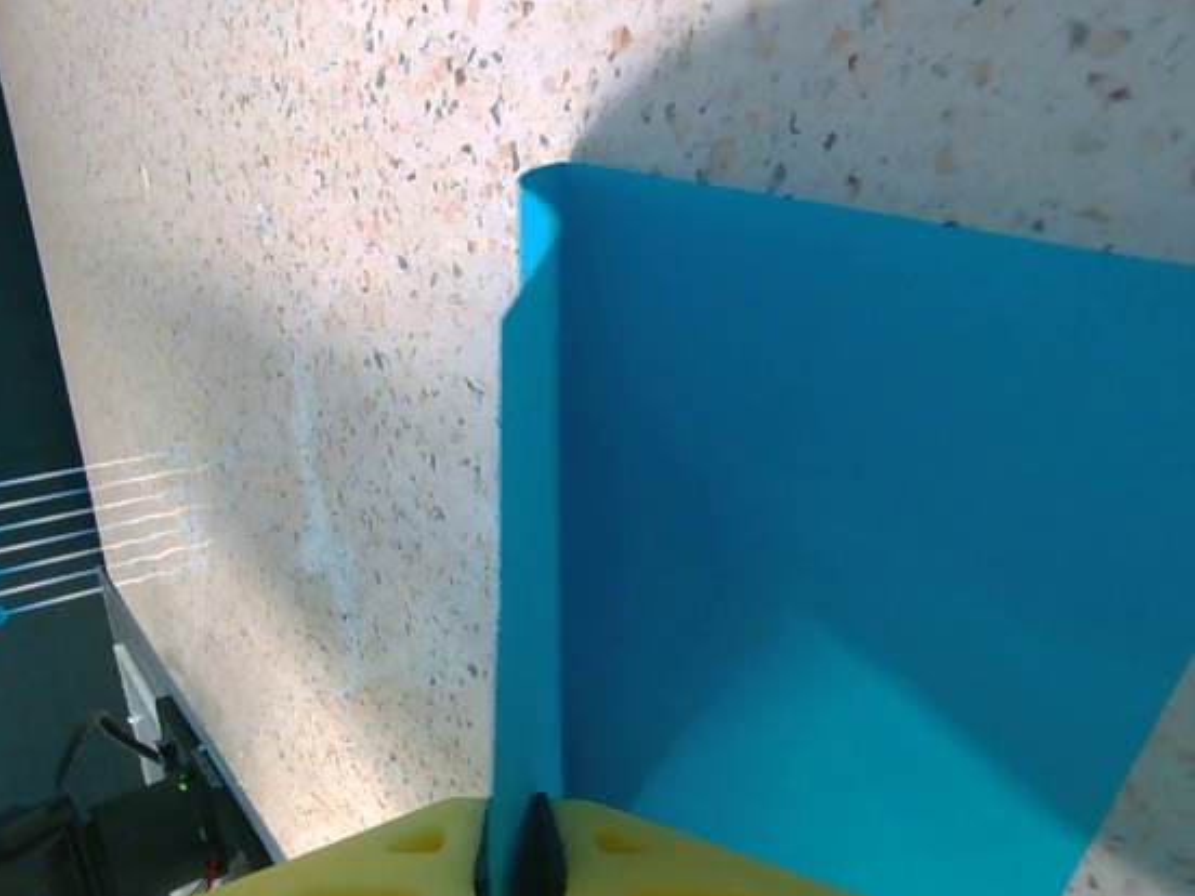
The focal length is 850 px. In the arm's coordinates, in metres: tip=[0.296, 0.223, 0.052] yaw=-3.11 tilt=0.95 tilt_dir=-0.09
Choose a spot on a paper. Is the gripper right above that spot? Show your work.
Paper: at (830, 537)
Where the gripper would land: (783, 702)
Gap right in the image ≈ 0.004 m
Gap up in the image ≈ 0.026 m
Image right, in the arm's axes = (cos(yaw), sin(yaw)) = (cos(-3.11), sin(-3.11)) = (-1.000, -0.032)
Image up, in the arm's axes = (-sin(yaw), cos(yaw)) = (0.032, -1.000)
Move = gap right × image right + gap up × image up = 0.004 × (-1.000, -0.032) + 0.026 × (0.032, -1.000) = (-0.003, -0.026) m
Target = tip + move = (0.296, 0.223) + (-0.003, -0.026) = (0.293, 0.197) m
Length of the move = √((-0.003)² + (-0.026)²) = 0.026 m
Lined up (within 0.02 m)? 0.026 ≥ 0.02, so no
